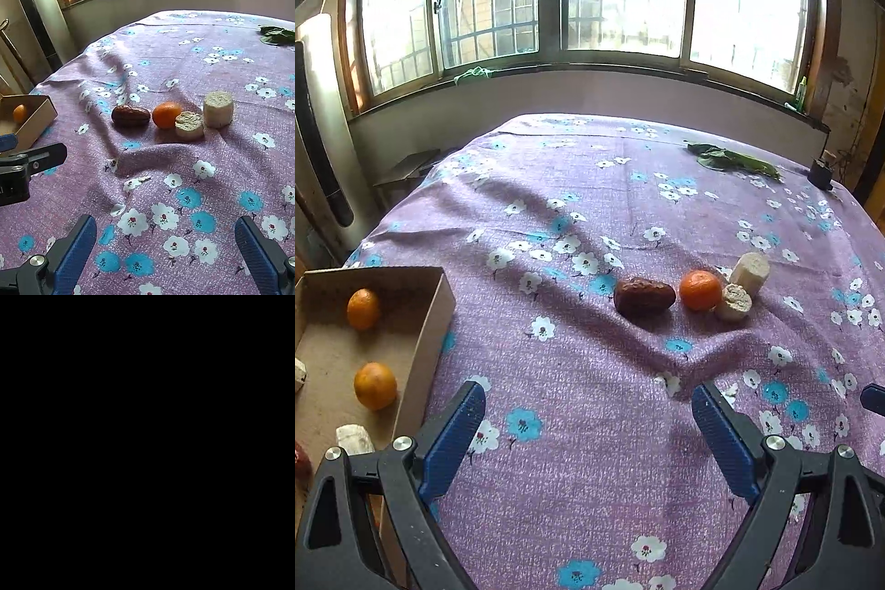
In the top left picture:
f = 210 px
Query: What's the brown date at 130,117's width, in inches? Tell me briefly.
Result: Roughly 1.0in.
Query: Measure the brown date at 130,117 to the cardboard box at 40,118, straight line. Use inches. Tell me briefly.
Result: Around 6.3in, point to point.
Query: What's the depth of the cardboard box at 40,118 in this frame, in inches? Tell me briefly.
Result: 11.3in from the camera.
